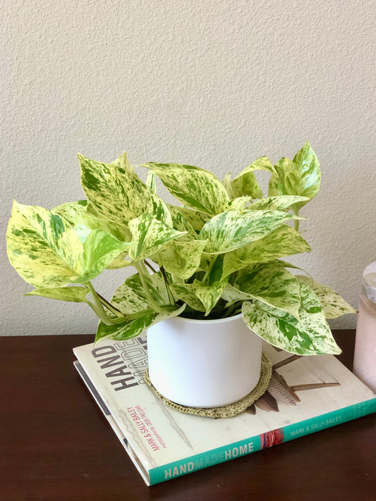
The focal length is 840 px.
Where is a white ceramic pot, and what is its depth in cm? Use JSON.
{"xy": [204, 360], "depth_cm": 95.5}
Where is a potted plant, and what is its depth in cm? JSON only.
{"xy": [187, 268], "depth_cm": 87.3}
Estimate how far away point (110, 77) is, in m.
1.136
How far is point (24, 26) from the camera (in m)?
1.106
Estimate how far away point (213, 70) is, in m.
1.137
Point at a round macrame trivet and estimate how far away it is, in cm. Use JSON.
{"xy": [225, 408], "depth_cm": 100.0}
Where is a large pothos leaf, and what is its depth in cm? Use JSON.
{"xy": [56, 249], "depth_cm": 86.6}
